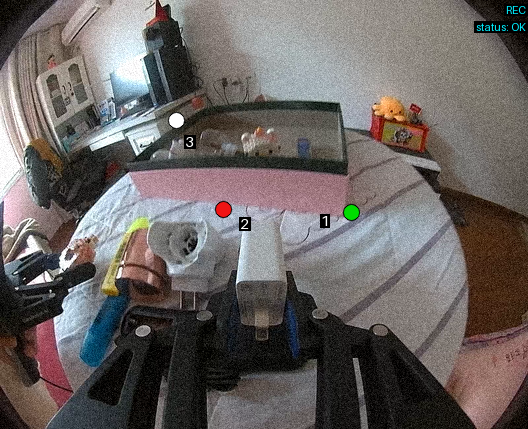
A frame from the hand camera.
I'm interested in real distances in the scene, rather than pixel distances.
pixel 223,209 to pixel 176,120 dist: 1055 mm
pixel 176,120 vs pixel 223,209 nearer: Pixel 223,209
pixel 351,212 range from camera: 188 mm
